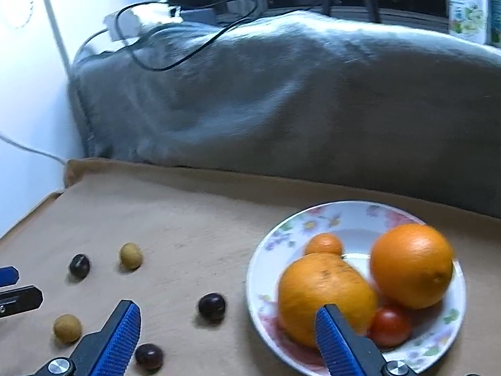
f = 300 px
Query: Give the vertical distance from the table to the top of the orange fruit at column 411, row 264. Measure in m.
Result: 0.068 meters
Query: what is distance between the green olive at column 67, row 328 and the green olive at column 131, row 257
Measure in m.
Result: 0.102 meters
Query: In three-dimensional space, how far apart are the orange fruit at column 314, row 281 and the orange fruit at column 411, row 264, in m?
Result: 0.070 meters
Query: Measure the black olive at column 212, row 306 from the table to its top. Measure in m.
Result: 0.017 meters
